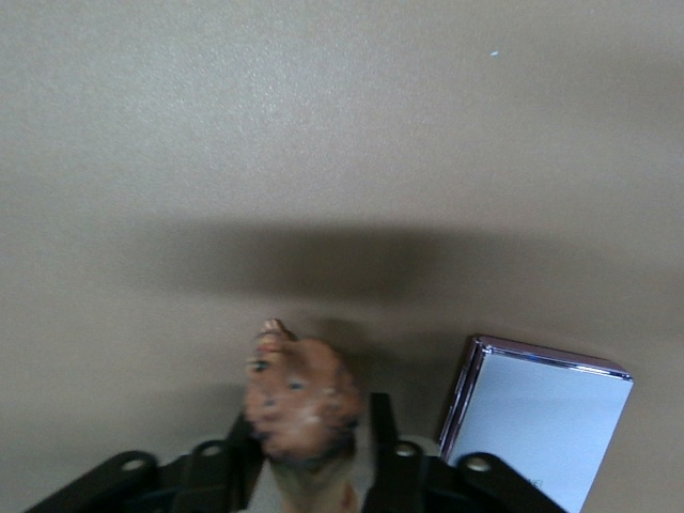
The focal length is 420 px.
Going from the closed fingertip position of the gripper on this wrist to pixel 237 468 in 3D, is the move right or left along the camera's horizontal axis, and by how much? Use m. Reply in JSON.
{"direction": "left", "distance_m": 0.021}

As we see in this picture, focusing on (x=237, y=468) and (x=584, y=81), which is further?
(x=584, y=81)

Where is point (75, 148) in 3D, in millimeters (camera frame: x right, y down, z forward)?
(-98, -41, 149)

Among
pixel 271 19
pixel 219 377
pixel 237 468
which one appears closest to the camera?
pixel 237 468

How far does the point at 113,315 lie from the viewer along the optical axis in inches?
6.43

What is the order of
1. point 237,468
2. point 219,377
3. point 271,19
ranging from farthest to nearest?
point 219,377 > point 271,19 > point 237,468

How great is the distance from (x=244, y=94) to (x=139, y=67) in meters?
0.037

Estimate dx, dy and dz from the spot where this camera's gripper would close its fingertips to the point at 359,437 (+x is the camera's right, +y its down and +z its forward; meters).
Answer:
(0.017, 0.015, 0.016)

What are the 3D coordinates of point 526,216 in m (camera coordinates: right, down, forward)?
(0.074, -0.018, 0.168)

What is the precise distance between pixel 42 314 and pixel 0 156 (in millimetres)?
60

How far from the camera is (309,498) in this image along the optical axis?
12.8cm

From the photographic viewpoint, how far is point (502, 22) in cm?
15.1

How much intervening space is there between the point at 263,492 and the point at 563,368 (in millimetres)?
142

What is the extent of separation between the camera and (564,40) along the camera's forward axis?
154 mm

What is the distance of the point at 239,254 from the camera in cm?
16.2

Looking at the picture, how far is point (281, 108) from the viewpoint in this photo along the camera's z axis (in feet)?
0.497

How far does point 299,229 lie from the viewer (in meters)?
0.162

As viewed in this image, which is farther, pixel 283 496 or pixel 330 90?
pixel 330 90

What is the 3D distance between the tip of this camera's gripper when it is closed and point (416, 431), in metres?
0.049

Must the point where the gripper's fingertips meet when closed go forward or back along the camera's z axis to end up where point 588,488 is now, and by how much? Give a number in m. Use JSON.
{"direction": "forward", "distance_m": 0.022}

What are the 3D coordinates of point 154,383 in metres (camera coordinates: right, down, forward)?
(-0.079, 0.051, 0.171)

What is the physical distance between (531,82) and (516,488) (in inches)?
5.47

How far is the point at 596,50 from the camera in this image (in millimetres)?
156

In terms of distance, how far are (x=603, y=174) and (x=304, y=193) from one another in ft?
0.397

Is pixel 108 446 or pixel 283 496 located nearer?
pixel 283 496

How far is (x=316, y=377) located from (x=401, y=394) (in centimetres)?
7.0

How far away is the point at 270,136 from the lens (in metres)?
0.153
